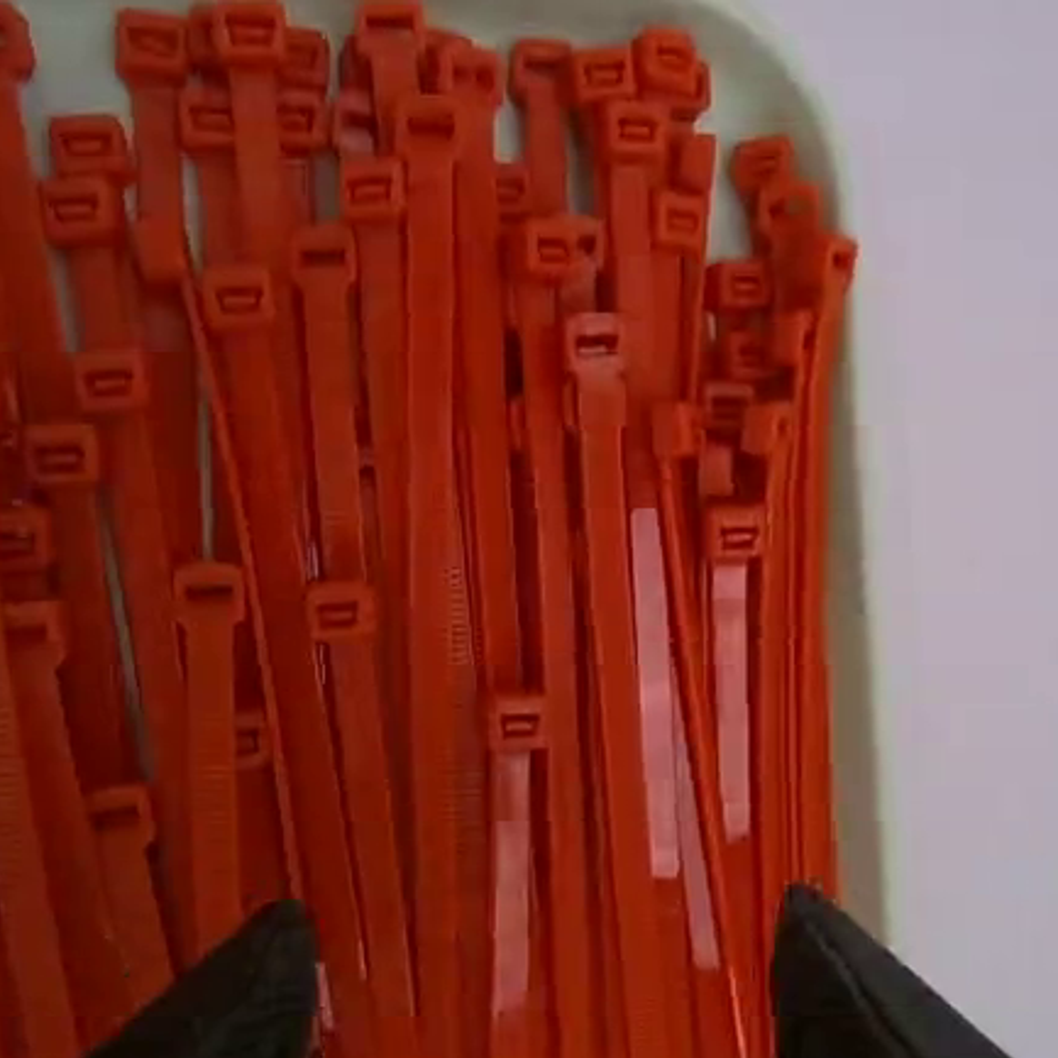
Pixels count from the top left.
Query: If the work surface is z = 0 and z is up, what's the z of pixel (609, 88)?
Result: 1.5 cm.
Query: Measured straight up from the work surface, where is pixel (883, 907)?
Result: 0.0 cm.
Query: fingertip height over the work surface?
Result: 5.6 cm.
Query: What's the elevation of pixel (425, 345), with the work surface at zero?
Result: 1.5 cm.
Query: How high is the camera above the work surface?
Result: 14.5 cm.
